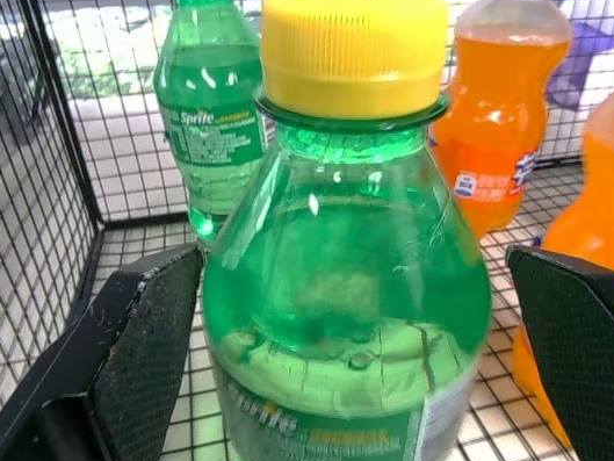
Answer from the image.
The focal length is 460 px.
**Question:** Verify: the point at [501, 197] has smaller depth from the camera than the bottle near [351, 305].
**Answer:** no

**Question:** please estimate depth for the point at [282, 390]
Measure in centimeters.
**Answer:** 8.6 cm, roughly.

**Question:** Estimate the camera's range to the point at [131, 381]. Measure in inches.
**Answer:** Looks like 2.6 in.

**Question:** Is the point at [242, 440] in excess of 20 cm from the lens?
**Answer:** no

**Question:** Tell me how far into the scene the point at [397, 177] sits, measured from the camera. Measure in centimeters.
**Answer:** It's roughly 8.1 cm from the lens.

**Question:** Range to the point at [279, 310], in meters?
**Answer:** I'd say 0.086 m.

